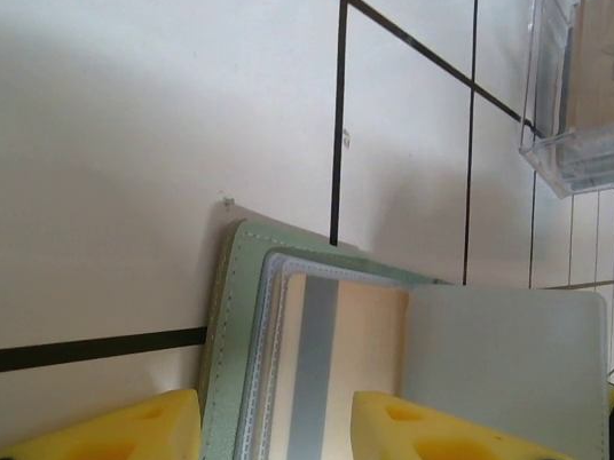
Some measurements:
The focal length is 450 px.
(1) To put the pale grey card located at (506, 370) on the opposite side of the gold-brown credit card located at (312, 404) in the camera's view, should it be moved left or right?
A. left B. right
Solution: A.
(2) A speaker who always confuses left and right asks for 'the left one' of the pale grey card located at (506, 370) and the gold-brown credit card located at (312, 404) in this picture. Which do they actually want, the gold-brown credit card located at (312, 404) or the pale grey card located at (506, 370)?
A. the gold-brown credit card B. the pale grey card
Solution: B.
